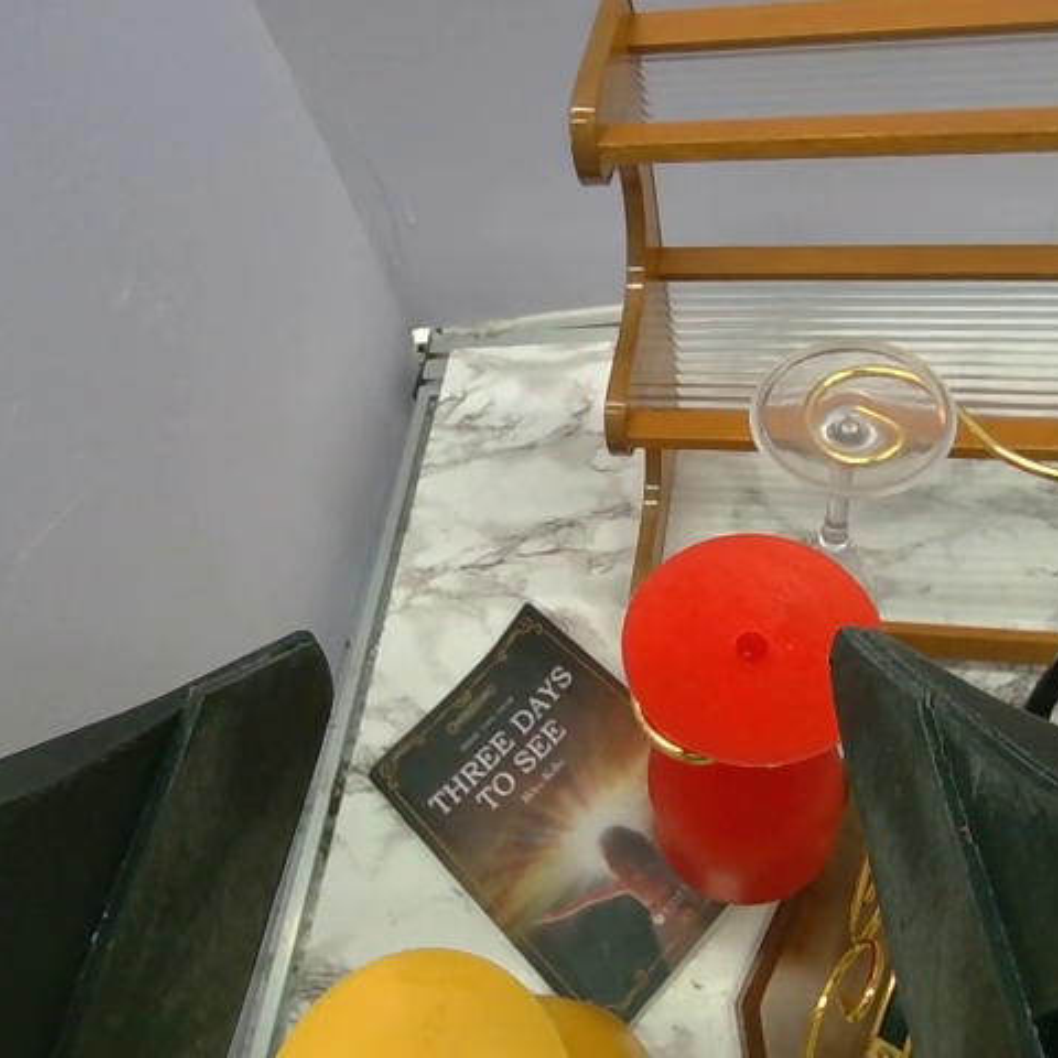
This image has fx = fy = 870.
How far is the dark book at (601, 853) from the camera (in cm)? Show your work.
Actual size ~ 20.5 cm
Edge pixels: (458, 688), (687, 953)
Size in the image = sqrt((687 - 458)**2 + (953 - 688)**2) = 350 px
Depth = focal length * actual size / size in the image = 870 * 20.5 / 350 = 51.0 cm
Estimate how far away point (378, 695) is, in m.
0.558
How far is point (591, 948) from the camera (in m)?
0.450
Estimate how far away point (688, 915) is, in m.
0.451
